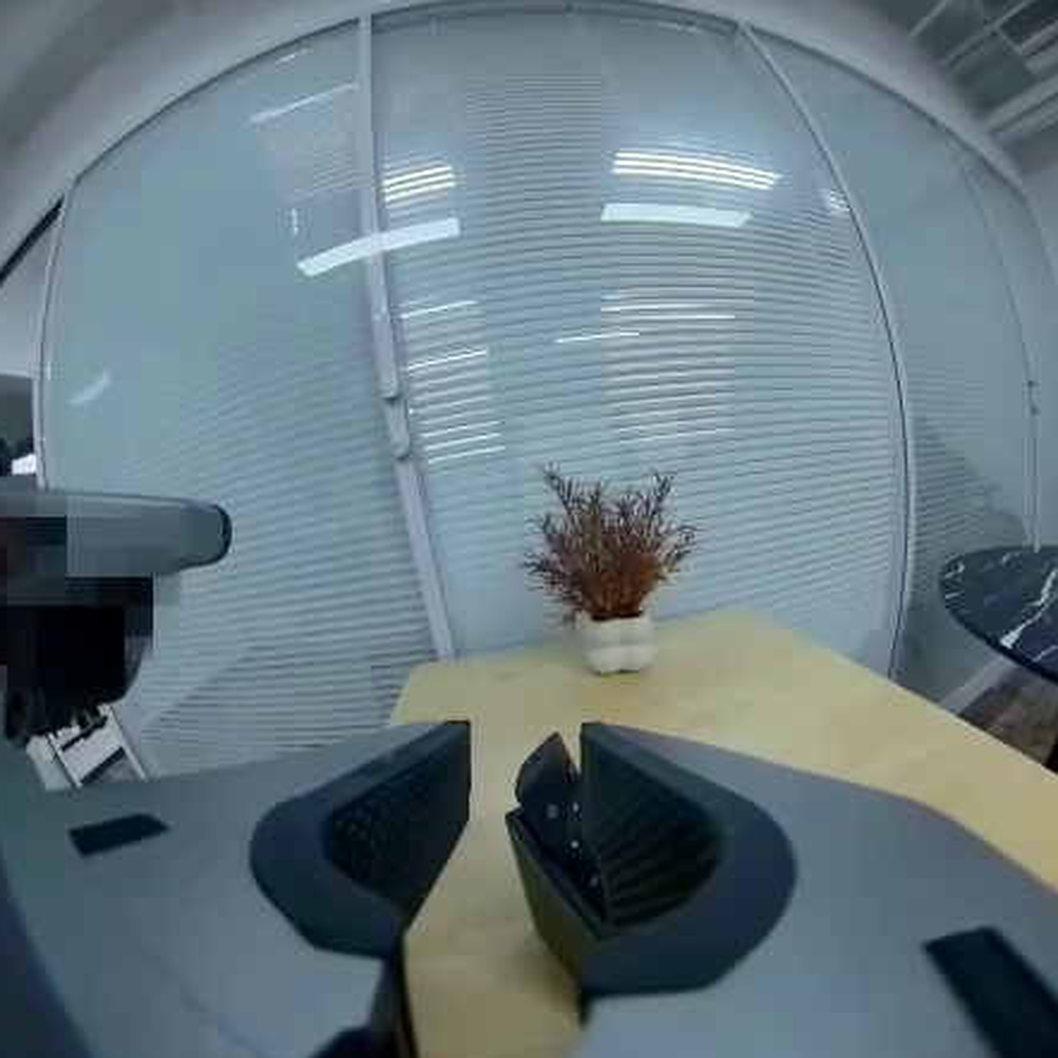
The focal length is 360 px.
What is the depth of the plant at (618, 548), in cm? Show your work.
Actual size ≈ 20.1 cm
Edges: (542, 545), (693, 551)
Size in the image = √((693 - 542)² + (551 - 545)²) = 151 px
Depth = focal length · actual size / size in the image = 360 · 20.1 / 151 = 47.9 cm
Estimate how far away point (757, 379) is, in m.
0.57
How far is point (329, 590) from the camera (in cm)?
61.7
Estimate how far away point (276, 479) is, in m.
0.58
